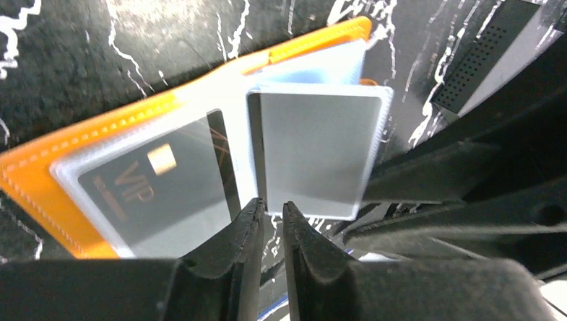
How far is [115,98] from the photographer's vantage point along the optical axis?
101 millimetres

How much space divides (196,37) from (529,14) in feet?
0.92

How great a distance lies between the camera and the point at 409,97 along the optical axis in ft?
0.82

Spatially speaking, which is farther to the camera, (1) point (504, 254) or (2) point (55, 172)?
(1) point (504, 254)

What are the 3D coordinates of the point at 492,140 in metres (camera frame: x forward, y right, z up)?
(0.141, 0.094, 0.009)

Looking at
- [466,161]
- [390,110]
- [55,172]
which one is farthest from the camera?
[390,110]

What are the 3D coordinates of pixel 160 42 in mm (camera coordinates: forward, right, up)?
(101, -40, 38)

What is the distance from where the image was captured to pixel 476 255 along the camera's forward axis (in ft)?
0.47

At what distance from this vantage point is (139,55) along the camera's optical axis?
99 millimetres

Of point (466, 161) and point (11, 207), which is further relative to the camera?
point (466, 161)

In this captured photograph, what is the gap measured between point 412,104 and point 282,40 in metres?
0.17

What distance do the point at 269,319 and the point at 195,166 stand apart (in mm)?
291

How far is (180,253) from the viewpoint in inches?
5.93

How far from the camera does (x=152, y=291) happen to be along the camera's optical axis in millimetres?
31

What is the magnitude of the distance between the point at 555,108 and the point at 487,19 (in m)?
0.17

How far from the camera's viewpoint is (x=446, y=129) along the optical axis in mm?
152

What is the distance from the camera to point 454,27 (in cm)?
23.1

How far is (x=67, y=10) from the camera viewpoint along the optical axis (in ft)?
0.26

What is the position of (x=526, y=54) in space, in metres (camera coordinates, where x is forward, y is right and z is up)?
(0.300, 0.230, 0.100)

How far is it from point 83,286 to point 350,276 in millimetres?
28

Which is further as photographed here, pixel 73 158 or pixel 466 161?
pixel 466 161

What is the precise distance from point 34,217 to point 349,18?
15.4 cm

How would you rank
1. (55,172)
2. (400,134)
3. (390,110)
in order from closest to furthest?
1. (55,172)
2. (390,110)
3. (400,134)
